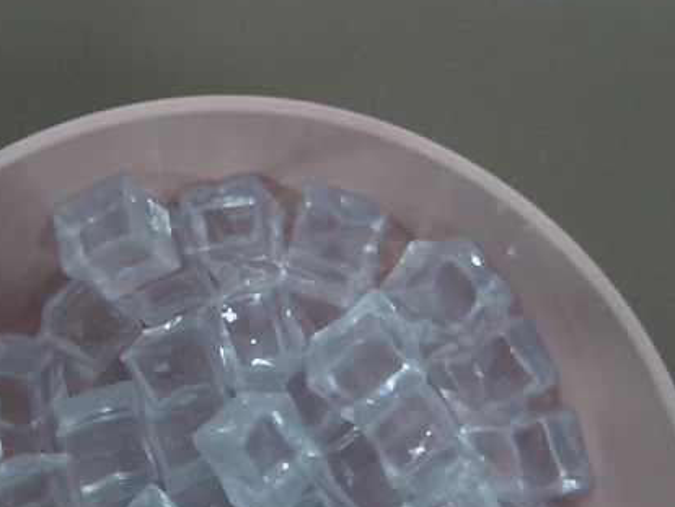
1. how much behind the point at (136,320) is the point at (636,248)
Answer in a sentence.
The point at (636,248) is farther by 6.9cm.
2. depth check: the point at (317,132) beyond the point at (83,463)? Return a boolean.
false
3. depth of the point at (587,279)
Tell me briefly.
Depth: 16.3cm.
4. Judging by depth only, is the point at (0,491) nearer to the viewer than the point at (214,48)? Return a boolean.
true
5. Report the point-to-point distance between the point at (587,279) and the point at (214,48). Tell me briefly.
Estimated: 15.7cm.
